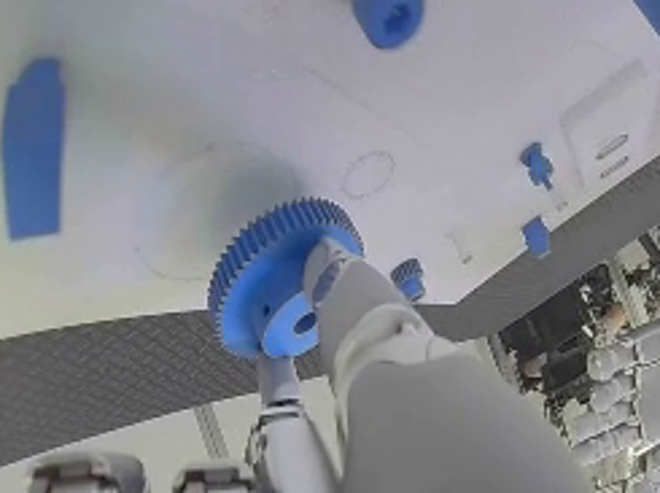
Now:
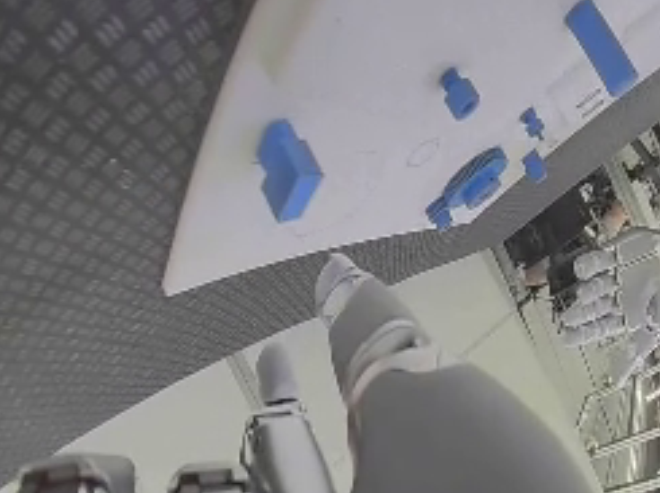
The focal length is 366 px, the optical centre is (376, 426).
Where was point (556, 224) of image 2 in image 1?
[553, 321]
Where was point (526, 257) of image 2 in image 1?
[522, 349]
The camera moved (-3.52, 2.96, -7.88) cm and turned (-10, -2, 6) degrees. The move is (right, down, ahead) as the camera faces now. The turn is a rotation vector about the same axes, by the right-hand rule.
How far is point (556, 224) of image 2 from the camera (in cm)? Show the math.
Match in image 1: (553, 321)
Lens distortion: too large to triangulate
Depth ≈ 165.4 cm
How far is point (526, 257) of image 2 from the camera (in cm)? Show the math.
Match in image 1: (522, 349)
Lens distortion: too large to triangulate
Depth ≈ 180.8 cm
